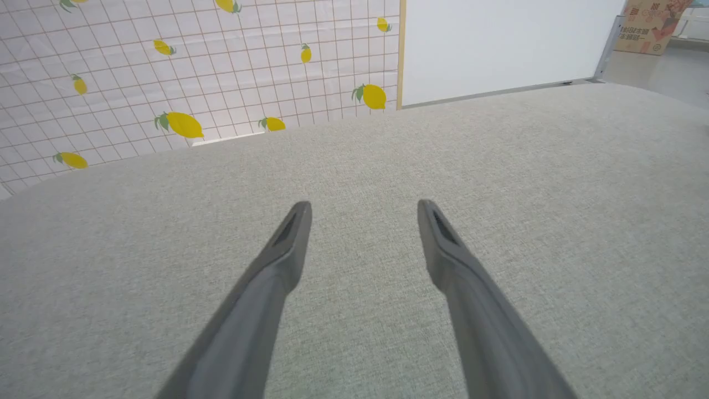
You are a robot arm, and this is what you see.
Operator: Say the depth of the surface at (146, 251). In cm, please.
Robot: Close to 20.6 centimeters.
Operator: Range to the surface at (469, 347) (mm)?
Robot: The camera is 65 millimeters from the surface at (469, 347).
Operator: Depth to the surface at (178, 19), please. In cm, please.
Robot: It's roughly 65.0 centimeters from the lens.
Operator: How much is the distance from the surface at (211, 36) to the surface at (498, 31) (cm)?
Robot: About 105.7 centimeters.
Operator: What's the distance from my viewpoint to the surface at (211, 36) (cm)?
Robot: Looks like 69.2 centimeters.
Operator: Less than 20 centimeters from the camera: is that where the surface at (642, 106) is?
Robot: No
